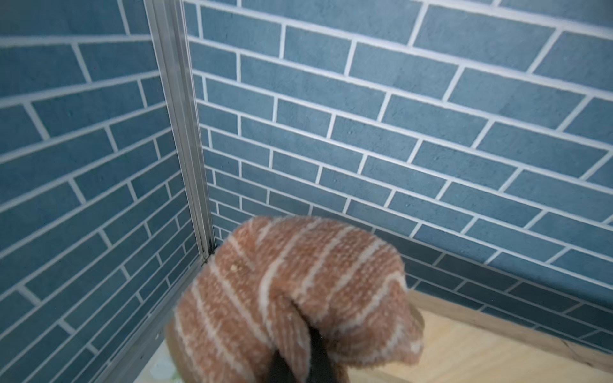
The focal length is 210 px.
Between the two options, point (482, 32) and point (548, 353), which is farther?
point (482, 32)

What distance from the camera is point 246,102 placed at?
344mm

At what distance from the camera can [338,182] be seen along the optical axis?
14.47 inches

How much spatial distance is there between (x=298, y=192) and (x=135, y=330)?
16.76 inches

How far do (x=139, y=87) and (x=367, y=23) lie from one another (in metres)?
0.311

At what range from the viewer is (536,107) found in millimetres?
235

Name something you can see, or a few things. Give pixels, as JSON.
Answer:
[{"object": "cloth", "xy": [298, 298]}]

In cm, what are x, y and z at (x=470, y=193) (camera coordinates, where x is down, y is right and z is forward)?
(-0.7, 24.1, 30.5)

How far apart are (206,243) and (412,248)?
1.553 feet

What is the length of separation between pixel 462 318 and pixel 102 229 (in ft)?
1.395

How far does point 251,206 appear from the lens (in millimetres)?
469

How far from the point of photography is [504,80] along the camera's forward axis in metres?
0.232

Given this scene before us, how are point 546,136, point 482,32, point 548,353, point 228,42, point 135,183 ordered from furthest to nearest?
point 135,183 > point 228,42 > point 546,136 > point 482,32 > point 548,353

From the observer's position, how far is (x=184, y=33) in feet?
1.021

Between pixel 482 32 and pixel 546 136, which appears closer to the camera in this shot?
pixel 482 32

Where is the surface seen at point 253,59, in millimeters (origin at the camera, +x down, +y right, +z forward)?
(-186, -69, 305)

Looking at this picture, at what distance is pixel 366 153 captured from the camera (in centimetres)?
32.5

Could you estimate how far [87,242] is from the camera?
0.295m
